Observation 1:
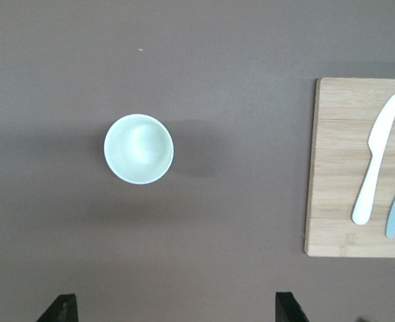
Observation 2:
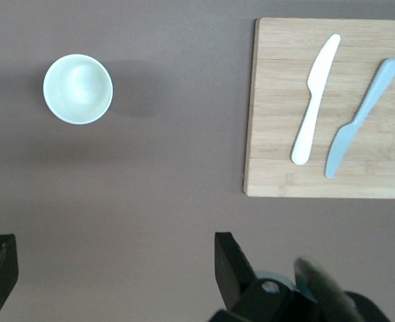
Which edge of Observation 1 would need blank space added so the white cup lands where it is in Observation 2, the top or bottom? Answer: bottom
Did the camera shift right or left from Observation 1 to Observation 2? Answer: right
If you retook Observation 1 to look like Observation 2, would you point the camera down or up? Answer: down
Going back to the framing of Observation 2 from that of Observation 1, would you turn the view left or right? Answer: right
